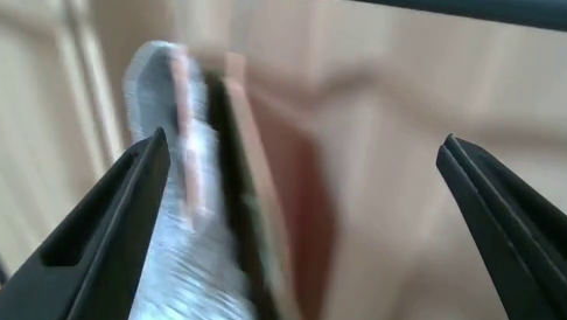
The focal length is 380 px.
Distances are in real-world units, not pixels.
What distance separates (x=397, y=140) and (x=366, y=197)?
0.300 feet

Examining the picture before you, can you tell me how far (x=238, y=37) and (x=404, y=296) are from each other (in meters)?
0.428

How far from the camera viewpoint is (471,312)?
52.9cm

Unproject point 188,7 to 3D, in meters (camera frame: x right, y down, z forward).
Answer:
(-0.103, -0.165, 0.409)

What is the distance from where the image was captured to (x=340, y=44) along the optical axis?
0.378 m

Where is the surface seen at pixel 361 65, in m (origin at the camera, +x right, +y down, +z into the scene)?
(0.078, -0.094, 0.383)

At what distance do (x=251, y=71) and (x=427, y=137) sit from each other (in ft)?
0.680

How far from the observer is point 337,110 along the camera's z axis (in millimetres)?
422

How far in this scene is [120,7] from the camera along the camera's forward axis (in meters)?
0.419

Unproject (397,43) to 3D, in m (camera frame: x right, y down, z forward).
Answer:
(0.108, -0.110, 0.362)

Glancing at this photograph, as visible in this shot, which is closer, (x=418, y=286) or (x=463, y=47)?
(x=463, y=47)

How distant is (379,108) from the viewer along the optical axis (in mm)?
403

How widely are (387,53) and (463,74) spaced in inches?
2.89

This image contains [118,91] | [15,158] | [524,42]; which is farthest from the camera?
[15,158]

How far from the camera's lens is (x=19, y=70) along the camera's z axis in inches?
21.20

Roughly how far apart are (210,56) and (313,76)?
0.124 m

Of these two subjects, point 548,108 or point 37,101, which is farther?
point 37,101

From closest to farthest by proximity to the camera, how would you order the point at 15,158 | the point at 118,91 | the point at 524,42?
the point at 524,42 → the point at 118,91 → the point at 15,158

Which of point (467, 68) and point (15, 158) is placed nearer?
point (467, 68)

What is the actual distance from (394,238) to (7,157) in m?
0.669

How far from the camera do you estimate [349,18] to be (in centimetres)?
36.2

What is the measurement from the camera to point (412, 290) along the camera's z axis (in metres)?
0.541

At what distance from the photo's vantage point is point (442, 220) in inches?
18.09
